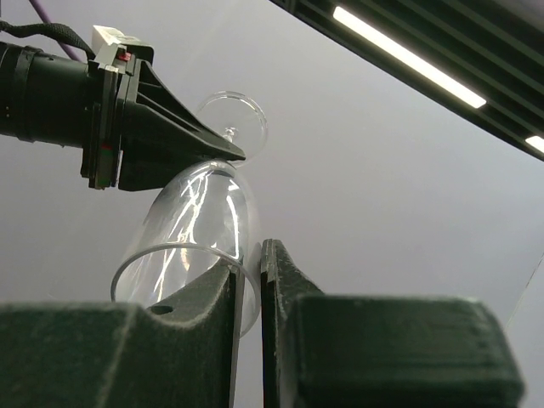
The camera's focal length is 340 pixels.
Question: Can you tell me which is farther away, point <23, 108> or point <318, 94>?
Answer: point <318, 94>

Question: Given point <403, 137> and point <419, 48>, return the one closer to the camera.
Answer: point <403, 137>

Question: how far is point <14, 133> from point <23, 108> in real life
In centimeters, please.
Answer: roughly 1.7 centimeters

